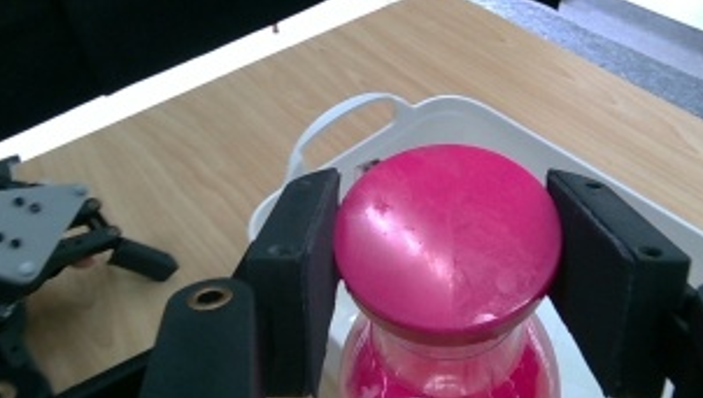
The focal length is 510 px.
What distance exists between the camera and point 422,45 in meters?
0.549

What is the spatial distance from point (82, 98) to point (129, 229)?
943 millimetres

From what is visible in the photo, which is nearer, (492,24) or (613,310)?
(613,310)

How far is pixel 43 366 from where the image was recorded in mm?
337

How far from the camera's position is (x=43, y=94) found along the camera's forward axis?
113.9 centimetres

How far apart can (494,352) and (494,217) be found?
2.6 cm

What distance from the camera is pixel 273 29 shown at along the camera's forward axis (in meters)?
1.416

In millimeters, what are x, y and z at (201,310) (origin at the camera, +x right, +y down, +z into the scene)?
(-19, 14, 67)

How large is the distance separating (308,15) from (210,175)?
1.151m

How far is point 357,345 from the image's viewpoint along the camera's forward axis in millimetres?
130

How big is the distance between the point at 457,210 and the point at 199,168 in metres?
0.391

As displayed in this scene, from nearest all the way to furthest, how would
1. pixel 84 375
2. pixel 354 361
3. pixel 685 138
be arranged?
pixel 354 361
pixel 84 375
pixel 685 138

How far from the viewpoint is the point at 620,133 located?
0.436 m

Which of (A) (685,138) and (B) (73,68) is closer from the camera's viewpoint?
(A) (685,138)

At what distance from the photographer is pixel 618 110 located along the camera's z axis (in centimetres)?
45.7

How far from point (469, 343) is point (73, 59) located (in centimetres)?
126.9

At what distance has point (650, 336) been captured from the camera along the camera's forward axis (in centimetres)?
6.9

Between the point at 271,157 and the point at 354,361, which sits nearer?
the point at 354,361

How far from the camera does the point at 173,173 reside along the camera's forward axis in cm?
44.2

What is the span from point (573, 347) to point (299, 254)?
291mm

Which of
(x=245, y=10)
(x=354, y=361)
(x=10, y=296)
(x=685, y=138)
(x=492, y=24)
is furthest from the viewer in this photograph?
(x=245, y=10)

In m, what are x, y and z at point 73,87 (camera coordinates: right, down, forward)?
(-0.613, -0.249, 1.169)

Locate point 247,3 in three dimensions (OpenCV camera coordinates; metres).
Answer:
(-0.265, -0.508, 1.321)
